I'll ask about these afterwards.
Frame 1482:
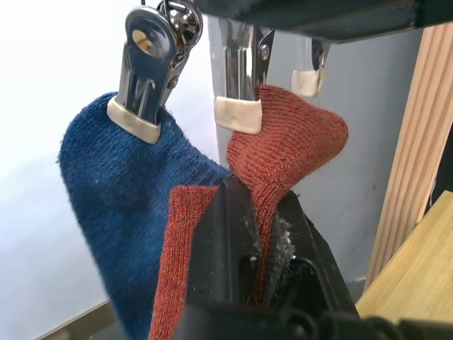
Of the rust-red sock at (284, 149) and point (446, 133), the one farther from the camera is point (446, 133).
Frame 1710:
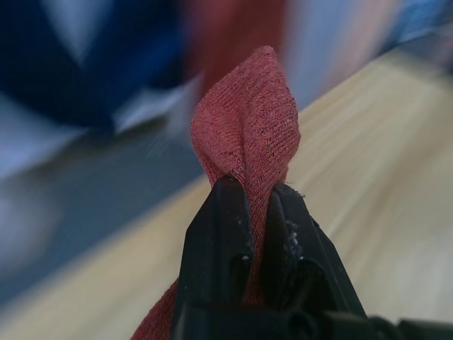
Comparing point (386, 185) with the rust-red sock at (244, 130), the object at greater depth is point (386, 185).
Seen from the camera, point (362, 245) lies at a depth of 22.3 centimetres.
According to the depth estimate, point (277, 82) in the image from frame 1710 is 9.7 centimetres from the camera.
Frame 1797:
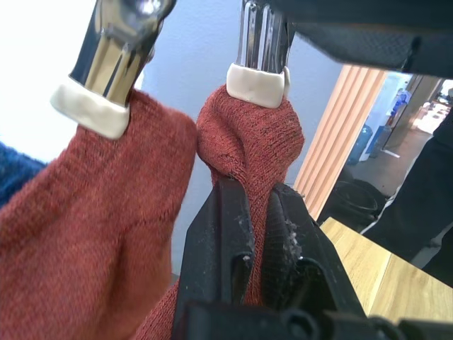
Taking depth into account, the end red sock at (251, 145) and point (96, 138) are 4.6 centimetres apart.
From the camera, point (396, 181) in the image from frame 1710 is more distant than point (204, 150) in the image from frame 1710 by 17.4 centimetres.
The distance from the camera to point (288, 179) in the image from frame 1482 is 7.7 centimetres.
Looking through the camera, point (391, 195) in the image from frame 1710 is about 26.2 centimetres away.
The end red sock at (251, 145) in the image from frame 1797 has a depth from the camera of 8.6 centimetres.
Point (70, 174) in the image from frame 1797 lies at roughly 7.7 centimetres from the camera.
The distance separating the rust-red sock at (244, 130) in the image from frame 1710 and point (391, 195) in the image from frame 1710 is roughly 23.0 centimetres.
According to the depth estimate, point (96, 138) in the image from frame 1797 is 7.9 centimetres from the camera.
